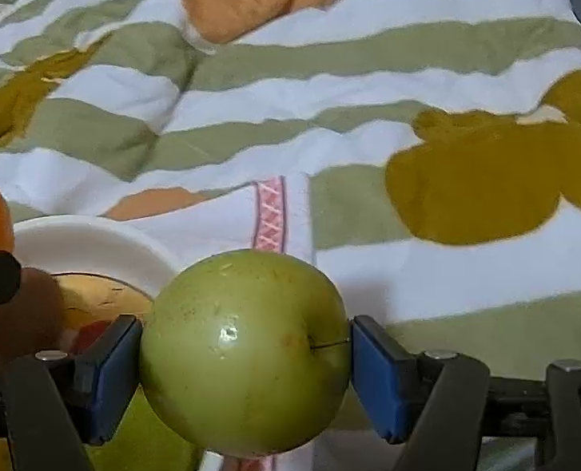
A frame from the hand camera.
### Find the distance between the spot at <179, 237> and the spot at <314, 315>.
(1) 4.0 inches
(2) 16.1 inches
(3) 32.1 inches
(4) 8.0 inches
(4) 8.0 inches

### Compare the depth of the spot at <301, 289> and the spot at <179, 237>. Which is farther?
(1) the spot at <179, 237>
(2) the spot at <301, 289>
(1) the spot at <179, 237>

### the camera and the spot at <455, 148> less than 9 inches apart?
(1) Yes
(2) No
(2) No

